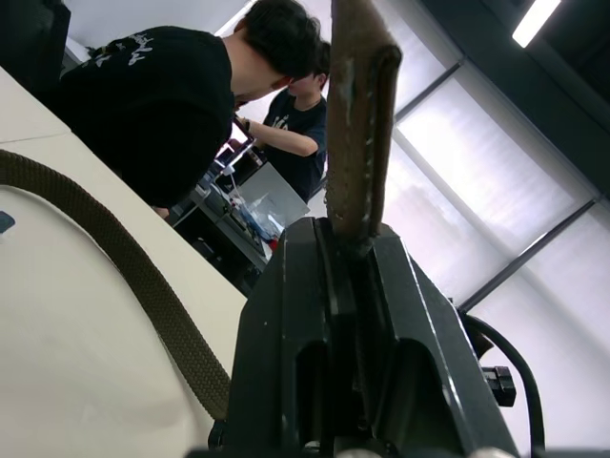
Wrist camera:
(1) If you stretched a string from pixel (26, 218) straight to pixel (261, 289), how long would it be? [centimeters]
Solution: 27 cm
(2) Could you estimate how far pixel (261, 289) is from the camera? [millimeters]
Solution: 67 mm
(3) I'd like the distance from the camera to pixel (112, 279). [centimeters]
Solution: 30 cm
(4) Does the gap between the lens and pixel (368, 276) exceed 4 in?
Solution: no
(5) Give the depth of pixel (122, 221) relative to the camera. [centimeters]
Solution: 38 cm
